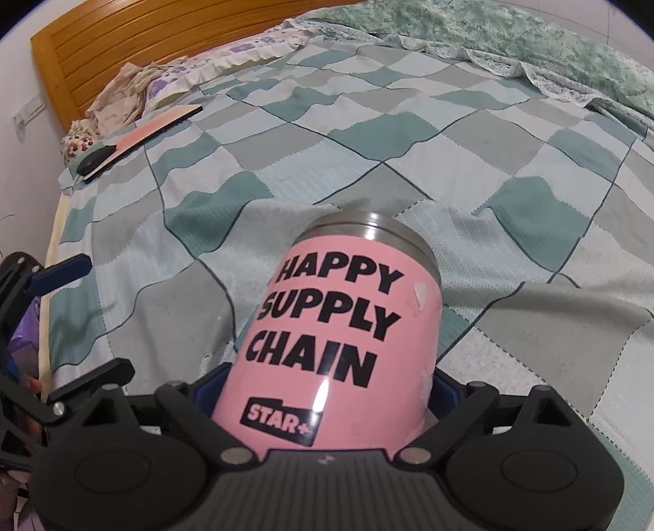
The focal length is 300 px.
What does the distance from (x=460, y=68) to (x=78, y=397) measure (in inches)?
30.12

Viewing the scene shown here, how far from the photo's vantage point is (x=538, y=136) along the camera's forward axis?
0.303m

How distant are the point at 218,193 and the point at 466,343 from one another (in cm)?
25.4

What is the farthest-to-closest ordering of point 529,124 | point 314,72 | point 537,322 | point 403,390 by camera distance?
point 314,72 > point 529,124 > point 537,322 > point 403,390

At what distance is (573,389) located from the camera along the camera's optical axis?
126mm

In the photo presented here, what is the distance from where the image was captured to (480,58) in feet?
1.726

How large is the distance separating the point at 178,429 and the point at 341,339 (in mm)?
51

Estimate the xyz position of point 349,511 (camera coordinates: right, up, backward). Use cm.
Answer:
(0.4, -4.2, -4.0)

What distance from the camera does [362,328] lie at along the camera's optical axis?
0.276ft

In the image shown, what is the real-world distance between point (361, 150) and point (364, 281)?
0.255 meters

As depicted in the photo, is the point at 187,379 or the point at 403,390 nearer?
the point at 403,390

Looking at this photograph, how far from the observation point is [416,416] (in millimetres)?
82

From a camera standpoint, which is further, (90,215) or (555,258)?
(90,215)

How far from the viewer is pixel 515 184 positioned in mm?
240

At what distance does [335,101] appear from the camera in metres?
0.428

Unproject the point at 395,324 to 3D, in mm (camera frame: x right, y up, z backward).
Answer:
(20, -17, -88)

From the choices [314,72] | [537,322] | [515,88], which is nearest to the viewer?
[537,322]

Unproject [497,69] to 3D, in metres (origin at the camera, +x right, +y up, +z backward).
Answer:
(0.377, 0.453, -0.496)

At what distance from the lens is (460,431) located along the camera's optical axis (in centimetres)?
6.1

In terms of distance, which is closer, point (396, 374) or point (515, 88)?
point (396, 374)

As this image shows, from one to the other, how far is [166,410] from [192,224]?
205 mm

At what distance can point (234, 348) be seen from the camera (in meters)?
0.168

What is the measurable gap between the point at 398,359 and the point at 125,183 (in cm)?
47.6
